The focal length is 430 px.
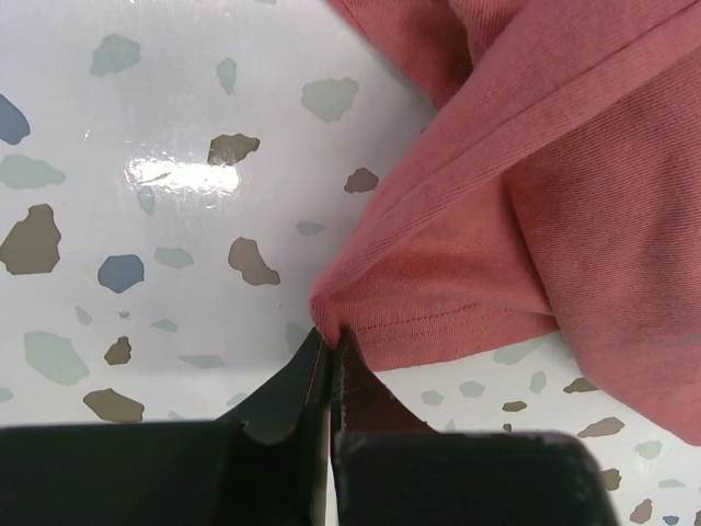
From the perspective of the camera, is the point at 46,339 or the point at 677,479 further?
the point at 677,479

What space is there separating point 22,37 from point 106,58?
1.9 cm

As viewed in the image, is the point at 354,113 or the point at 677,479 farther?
the point at 677,479

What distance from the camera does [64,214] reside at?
4.85 inches

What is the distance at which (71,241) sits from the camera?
0.127m

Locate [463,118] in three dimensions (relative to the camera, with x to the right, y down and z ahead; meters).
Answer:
(0.023, -0.032, 0.093)

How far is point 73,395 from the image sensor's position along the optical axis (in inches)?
6.02

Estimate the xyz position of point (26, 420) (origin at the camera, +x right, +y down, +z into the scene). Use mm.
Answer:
(-122, 57, 156)

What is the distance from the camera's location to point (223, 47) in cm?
10.8

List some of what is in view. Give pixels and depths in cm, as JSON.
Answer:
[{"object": "shirt", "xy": [548, 197], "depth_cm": 10.9}]

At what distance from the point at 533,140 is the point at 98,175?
0.374 feet

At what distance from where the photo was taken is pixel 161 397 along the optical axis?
157mm

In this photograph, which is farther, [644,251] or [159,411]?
[159,411]

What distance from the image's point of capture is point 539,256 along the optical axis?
0.409 ft

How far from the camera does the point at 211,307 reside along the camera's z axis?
142 mm

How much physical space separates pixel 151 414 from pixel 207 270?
0.222ft

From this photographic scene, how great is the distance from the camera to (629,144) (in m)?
0.089

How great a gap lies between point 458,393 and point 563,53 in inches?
5.08
